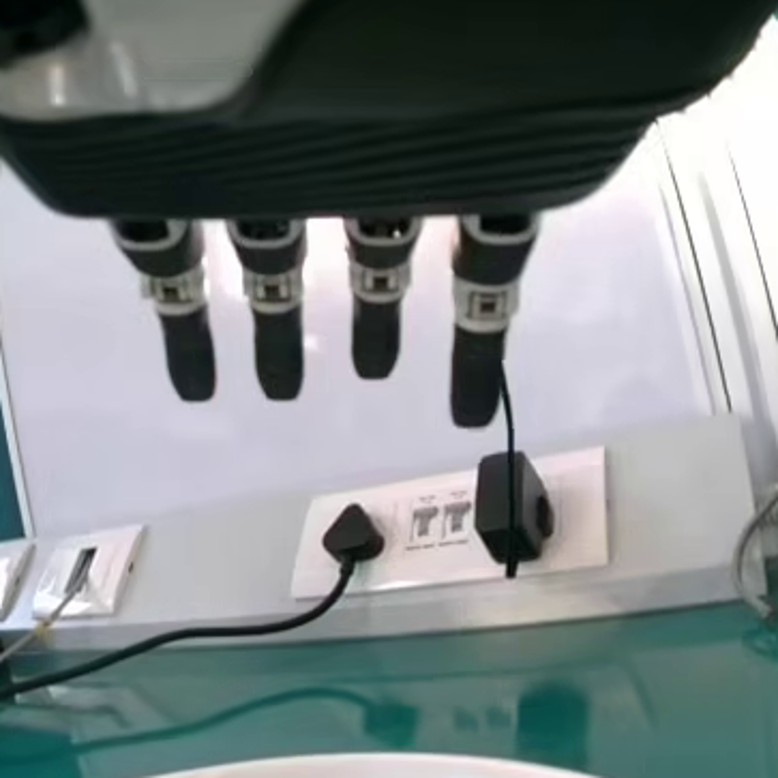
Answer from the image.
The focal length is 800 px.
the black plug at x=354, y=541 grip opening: 0.04m
